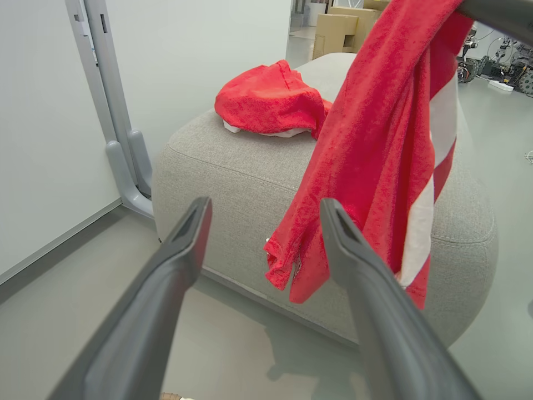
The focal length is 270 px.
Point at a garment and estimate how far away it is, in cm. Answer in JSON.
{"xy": [380, 165], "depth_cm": 19.7}
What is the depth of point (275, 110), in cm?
39.8
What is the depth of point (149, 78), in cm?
69.1
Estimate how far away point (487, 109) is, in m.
1.78
